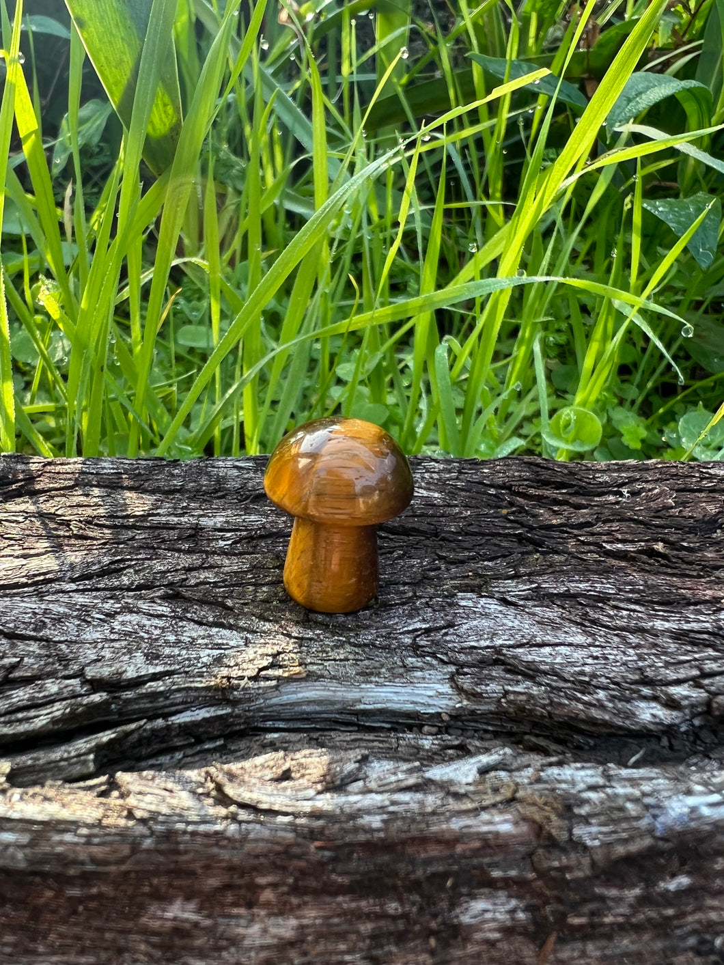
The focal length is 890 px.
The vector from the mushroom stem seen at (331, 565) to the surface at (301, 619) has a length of 13 millimeters.
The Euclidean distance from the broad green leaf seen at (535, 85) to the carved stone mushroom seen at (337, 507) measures 148 millimeters.
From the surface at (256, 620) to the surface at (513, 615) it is 49 millimeters.
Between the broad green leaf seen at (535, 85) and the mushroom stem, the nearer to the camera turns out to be the mushroom stem.
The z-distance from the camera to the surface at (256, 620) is 166 millimeters.
